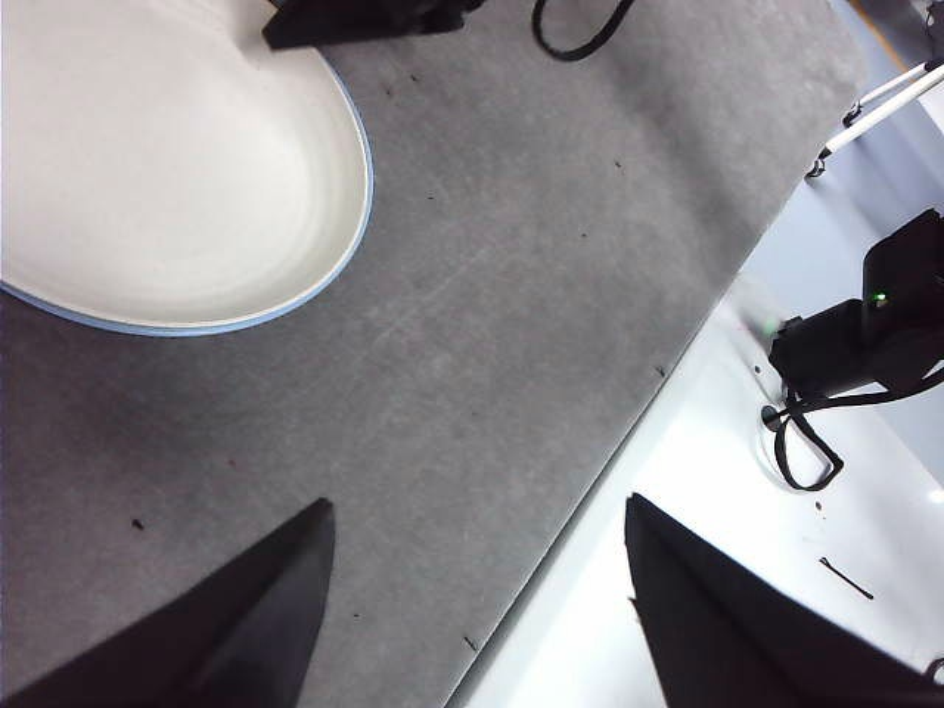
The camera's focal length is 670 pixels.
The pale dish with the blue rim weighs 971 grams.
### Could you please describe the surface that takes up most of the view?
It is a flat, dark grey surface with small dark specks scattered across it.

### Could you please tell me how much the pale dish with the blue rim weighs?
971 grams

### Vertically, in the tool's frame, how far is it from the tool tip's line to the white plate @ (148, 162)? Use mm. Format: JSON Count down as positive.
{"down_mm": -45}

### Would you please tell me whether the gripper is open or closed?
It is open.

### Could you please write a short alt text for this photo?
A robot gripper's view of a grey surface with a pale, blue-rimmed dish at the upper left and black equipment at the right.

